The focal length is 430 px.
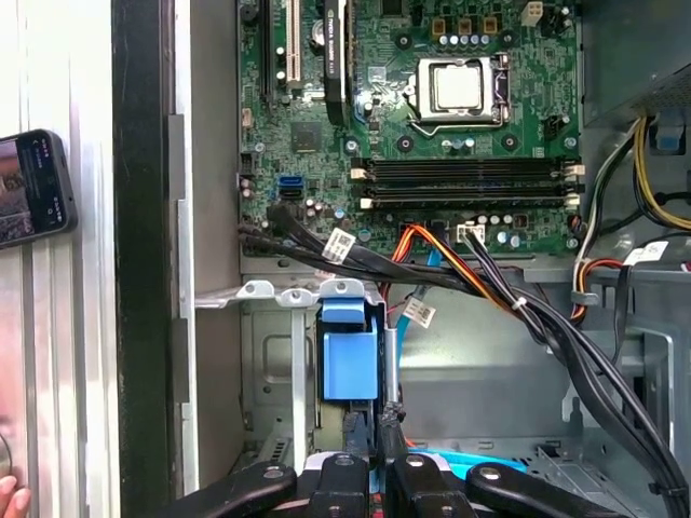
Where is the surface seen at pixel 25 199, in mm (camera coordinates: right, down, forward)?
(-239, -48, 315)

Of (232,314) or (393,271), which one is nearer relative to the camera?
(393,271)

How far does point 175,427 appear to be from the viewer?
0.157m

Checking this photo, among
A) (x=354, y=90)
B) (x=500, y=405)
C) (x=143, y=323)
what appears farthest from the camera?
(x=500, y=405)

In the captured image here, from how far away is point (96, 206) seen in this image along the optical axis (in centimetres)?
32.8

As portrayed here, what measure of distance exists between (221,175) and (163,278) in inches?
4.95

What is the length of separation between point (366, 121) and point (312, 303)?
183 millimetres

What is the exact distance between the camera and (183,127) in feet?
0.518

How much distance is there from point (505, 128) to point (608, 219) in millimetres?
102

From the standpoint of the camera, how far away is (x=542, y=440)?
1.055 ft

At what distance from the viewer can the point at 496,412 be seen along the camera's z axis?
324 millimetres

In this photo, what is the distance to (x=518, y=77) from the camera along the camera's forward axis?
1.002 feet

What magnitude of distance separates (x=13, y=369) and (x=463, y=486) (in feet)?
1.202

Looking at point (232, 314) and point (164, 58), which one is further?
point (232, 314)

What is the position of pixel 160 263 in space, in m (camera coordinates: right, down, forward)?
(-0.066, 0.000, 0.152)

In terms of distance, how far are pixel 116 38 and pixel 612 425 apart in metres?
0.267

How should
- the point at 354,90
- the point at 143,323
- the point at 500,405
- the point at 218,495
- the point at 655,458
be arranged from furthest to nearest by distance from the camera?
the point at 500,405, the point at 354,90, the point at 655,458, the point at 143,323, the point at 218,495

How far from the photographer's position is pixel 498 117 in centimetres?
30.4

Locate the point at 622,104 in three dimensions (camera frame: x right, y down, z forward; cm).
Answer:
(17.7, -10.2, 27.0)

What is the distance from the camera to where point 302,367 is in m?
0.171

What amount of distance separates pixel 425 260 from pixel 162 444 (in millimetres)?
202

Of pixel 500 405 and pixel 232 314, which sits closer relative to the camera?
pixel 232 314

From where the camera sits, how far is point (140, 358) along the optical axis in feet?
0.499
